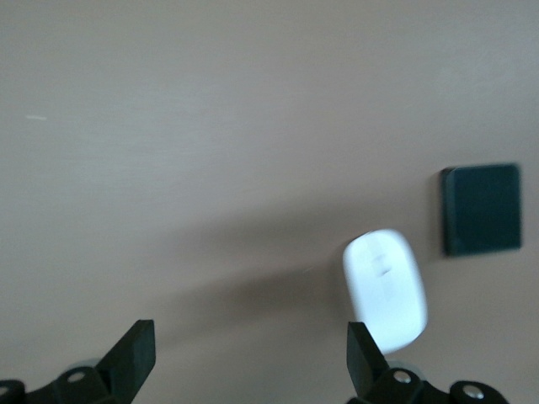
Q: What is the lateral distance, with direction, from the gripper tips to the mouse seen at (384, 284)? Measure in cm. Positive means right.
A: 9.5
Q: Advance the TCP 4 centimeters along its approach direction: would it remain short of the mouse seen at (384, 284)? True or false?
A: true
